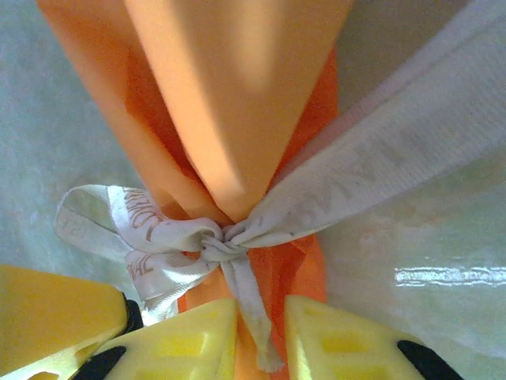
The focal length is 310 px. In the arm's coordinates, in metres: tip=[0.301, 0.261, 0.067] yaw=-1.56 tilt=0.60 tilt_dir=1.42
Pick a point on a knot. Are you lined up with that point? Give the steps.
Knot: at (217, 247)
Going straight down, the gripper lands at: (261, 311)
Gap right in the image ≈ -0.014 m
Gap up in the image ≈ 0.019 m
Image right, in the arm's axes = (cos(yaw), sin(yaw)) = (cos(-1.56), sin(-1.56)) = (0.011, -1.000)
Image up, in the arm's axes = (-sin(yaw), cos(yaw)) = (1.000, 0.011)
Move = gap right × image right + gap up × image up = -0.014 × (0.011, -1.000) + 0.019 × (1.000, 0.011) = (0.019, 0.014) m
Target = tip + move = (0.301, 0.261) + (0.019, 0.014) = (0.320, 0.275) m
Length of the move = √(0.019² + 0.014²) = 0.024 m
Lined up (within 0.02 m)? 0.024 ≥ 0.02, so no
